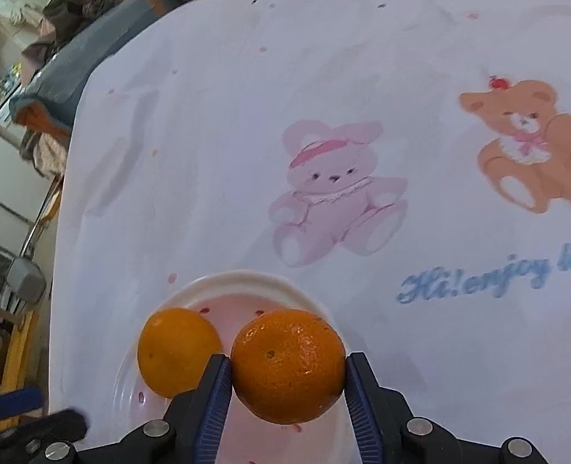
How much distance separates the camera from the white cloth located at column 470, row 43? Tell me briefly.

About 27.7 cm.

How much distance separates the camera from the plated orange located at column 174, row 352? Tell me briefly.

About 20.0 cm.

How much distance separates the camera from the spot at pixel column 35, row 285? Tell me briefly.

About 146.6 cm.

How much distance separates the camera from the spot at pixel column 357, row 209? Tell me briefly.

About 24.5 cm.

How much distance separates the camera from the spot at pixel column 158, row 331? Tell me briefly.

About 20.9 cm.

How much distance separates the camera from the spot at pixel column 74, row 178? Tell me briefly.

About 39.3 cm.

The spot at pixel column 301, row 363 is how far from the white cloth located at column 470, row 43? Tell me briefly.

approx 34.7 cm

